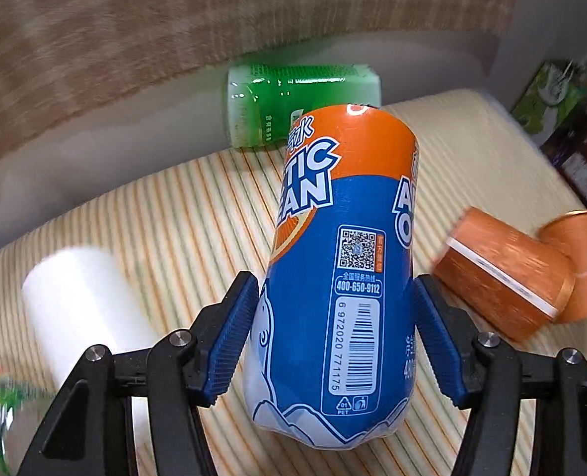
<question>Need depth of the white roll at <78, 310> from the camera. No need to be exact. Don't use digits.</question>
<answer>Seventeen centimetres</answer>
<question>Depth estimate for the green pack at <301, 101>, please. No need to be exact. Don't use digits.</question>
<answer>Twenty centimetres</answer>
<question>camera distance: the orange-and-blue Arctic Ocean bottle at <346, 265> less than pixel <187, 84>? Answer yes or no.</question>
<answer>Yes</answer>
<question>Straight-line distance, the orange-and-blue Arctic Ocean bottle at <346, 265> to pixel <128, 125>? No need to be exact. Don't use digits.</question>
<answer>Twenty-one centimetres</answer>
